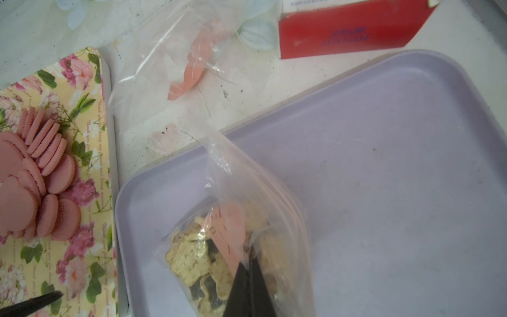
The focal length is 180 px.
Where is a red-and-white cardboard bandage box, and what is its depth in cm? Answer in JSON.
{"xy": [321, 28], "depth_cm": 13.8}
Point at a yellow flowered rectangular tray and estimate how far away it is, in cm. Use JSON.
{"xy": [43, 265], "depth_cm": 20.4}
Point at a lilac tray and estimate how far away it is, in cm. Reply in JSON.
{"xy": [386, 150], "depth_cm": 13.9}
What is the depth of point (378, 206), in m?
0.136
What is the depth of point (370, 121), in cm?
14.5
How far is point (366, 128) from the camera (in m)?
0.145
